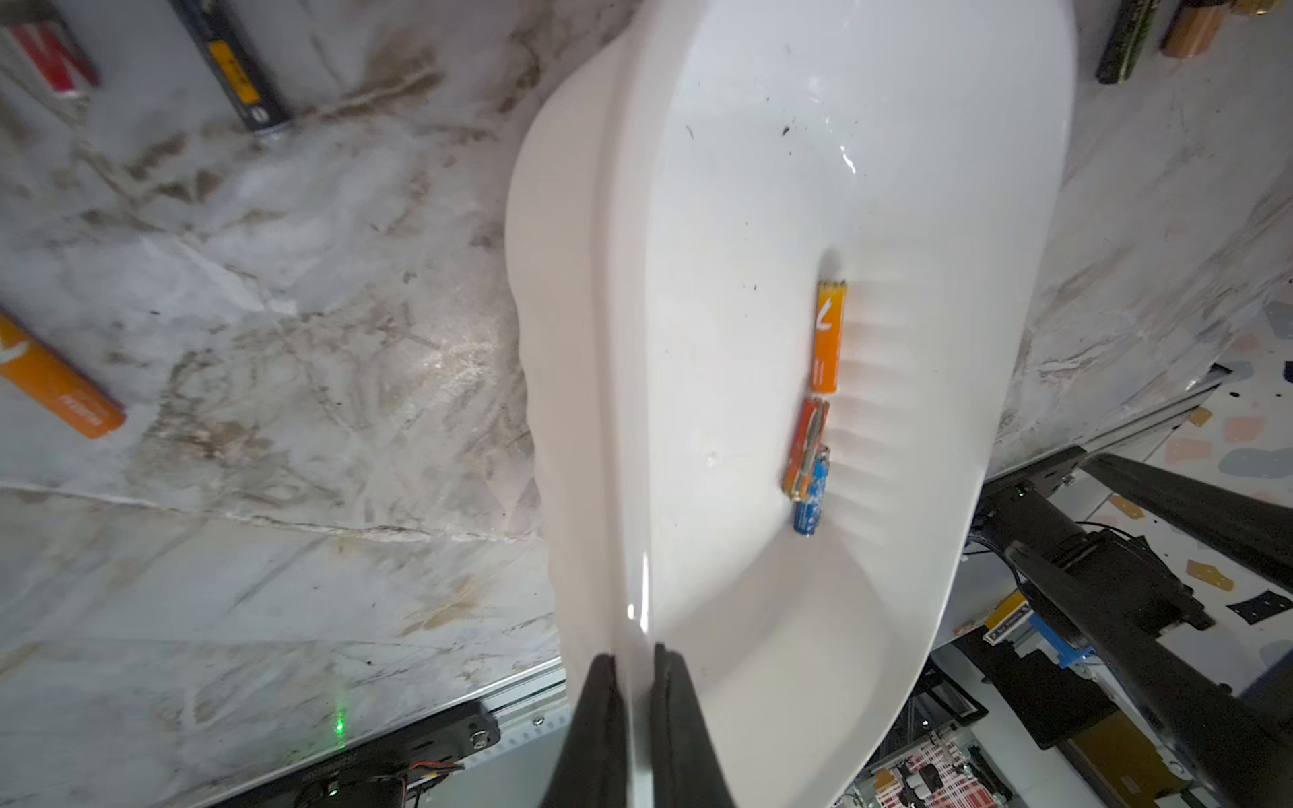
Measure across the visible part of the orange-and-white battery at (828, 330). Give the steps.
Real size: about 4.9 cm
Edges: (823, 393), (833, 281)
Size in the image = sqrt((833 - 823)^2 + (393 - 281)^2) = 112 px
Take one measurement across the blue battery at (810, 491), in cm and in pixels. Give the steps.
Real size: about 4.3 cm
Edges: (803, 534), (819, 449)
Size in the image = sqrt((819 - 803)^2 + (534 - 449)^2) = 86 px
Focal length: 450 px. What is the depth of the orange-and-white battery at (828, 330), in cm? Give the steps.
Depth = focal length * real size / size in the image = 450 * 4.9 / 112 = 19.7 cm
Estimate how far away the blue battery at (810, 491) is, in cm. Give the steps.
Depth = focal length * real size / size in the image = 450 * 4.3 / 86 = 22.5 cm
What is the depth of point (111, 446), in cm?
14.6
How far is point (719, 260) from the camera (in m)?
0.148
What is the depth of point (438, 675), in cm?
29.9
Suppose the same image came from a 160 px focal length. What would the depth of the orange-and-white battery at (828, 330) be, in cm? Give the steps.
Depth = focal length * real size / size in the image = 160 * 4.9 / 112 = 7.0 cm
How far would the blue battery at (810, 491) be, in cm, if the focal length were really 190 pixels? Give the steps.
Depth = focal length * real size / size in the image = 190 * 4.3 / 86 = 9.5 cm
